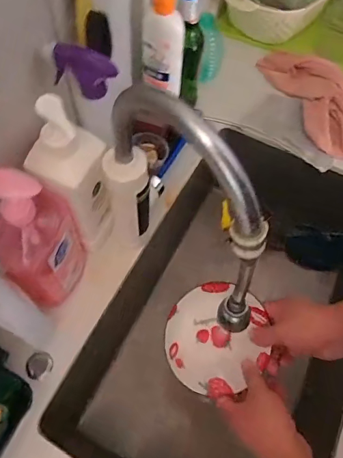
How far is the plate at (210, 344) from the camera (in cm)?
57.7
